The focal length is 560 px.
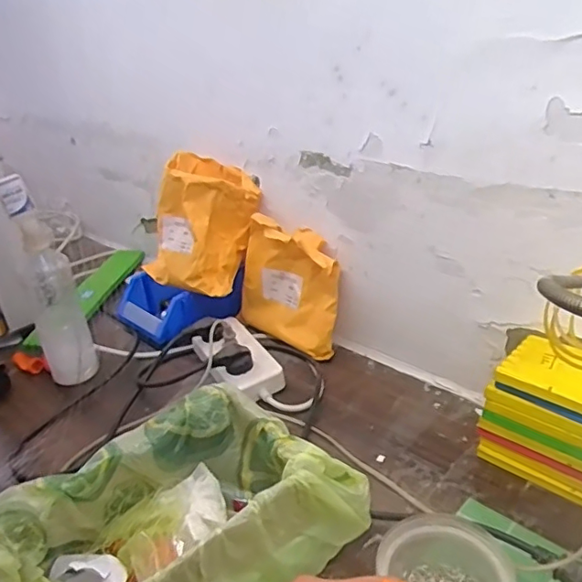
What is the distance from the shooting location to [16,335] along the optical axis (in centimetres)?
85.2

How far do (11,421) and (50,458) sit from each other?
134 mm

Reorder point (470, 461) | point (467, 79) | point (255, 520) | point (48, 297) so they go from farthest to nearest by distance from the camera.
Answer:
point (48, 297)
point (470, 461)
point (467, 79)
point (255, 520)

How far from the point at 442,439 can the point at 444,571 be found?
17.1cm

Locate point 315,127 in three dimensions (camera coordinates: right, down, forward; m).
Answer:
(0.029, -0.194, 0.660)

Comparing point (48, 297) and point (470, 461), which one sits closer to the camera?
point (470, 461)

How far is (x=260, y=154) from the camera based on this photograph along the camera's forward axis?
0.755 m

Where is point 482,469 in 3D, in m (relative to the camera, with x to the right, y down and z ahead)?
(0.193, 0.180, 0.563)

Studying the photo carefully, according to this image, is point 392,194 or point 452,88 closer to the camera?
point 452,88

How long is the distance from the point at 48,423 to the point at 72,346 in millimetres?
101

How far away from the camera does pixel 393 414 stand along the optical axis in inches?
25.23

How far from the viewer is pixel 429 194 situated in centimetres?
58.5

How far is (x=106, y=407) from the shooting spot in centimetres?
67.2

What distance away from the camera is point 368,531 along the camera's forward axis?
0.484 meters

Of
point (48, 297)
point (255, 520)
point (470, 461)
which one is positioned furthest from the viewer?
point (48, 297)

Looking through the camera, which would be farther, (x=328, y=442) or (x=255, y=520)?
(x=328, y=442)

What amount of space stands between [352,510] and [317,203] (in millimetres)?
378

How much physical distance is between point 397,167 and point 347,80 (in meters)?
0.112

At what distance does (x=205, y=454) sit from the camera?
52.0 centimetres

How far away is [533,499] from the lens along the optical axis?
0.527 metres

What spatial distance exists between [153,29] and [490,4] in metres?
1.018

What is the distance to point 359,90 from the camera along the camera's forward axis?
60.4 centimetres

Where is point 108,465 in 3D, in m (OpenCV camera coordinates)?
(-0.151, 0.144, 0.462)
